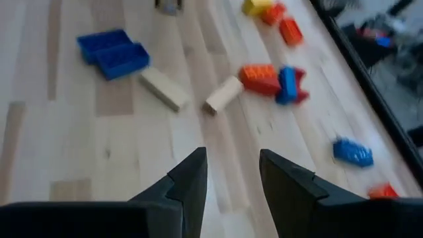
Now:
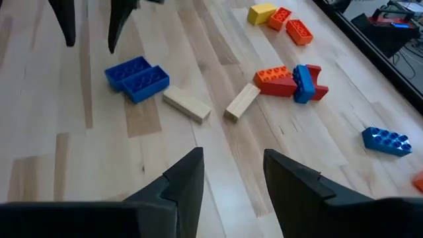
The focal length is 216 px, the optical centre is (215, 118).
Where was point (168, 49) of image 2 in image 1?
[153, 25]
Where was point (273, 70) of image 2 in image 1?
[259, 67]
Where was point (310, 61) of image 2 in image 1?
[297, 63]
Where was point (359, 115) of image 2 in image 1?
[334, 124]
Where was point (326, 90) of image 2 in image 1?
[307, 95]
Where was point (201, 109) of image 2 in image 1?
[179, 97]
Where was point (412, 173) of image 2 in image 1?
[370, 186]
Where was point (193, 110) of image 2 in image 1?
[171, 97]
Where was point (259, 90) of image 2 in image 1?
[242, 85]
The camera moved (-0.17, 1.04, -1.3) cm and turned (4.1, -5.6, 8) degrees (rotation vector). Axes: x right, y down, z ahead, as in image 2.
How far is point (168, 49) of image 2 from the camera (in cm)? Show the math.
Match in image 1: (153, 25)
Lens distortion: small
Corrected for the turn = (153, 25) rotated by (-4.1, 5.6, -8) degrees = (166, 52)
Disparity in y = 52 - 49 = 3 px, too small to triangulate
Depth by eye ≈ 40.4 cm
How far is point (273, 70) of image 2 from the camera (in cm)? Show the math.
Match in image 1: (259, 67)
Lens distortion: small
Corrected for the turn = (259, 67) rotated by (-4.1, 5.6, -8) degrees = (274, 75)
Disparity in y = 75 - 70 = 5 px, too small to triangulate
Depth by eye ≈ 38.9 cm
